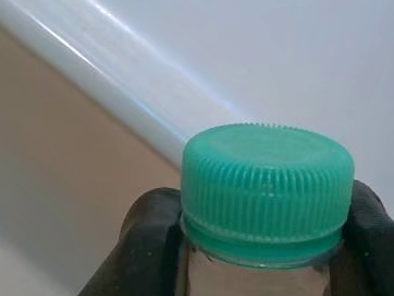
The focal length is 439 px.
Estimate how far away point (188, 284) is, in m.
0.076
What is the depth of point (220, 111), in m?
0.148
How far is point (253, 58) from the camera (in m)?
0.147
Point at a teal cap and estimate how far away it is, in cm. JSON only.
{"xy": [268, 193], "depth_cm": 6.6}
